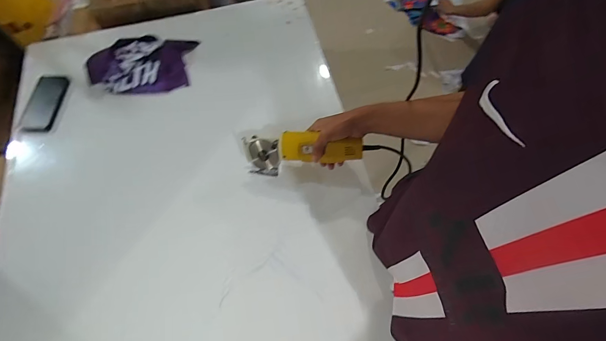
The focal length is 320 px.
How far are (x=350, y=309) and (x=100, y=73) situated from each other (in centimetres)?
82.3

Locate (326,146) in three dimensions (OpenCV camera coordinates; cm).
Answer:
(4.6, -4.7, 62.1)

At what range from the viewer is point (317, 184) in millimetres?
695

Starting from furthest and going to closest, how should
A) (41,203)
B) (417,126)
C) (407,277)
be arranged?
(41,203) → (417,126) → (407,277)

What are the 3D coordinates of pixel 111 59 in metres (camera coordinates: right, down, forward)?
(-0.502, -0.289, 0.833)

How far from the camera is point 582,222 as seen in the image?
20.3 centimetres

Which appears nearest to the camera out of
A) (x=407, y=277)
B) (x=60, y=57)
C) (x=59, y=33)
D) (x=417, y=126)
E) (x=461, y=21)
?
(x=407, y=277)

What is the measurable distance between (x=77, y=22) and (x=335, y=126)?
1.13 meters

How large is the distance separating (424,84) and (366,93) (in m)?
0.37

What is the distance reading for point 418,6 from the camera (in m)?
1.90

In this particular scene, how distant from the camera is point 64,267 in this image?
60.2 cm

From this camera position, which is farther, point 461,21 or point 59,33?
point 461,21

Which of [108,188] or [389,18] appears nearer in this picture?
[108,188]

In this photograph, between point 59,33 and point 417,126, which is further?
point 59,33

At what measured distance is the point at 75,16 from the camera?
1.14m

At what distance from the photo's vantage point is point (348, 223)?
0.66 m

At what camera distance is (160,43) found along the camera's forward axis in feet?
2.79

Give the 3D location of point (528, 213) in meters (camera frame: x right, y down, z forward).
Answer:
(0.169, 0.032, 0.238)

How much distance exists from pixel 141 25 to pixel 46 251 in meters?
0.63

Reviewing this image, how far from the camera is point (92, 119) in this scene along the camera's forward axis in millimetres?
742

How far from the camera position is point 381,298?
611mm

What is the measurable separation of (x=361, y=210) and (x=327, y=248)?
10.7 centimetres

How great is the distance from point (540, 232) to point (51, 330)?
73.9cm
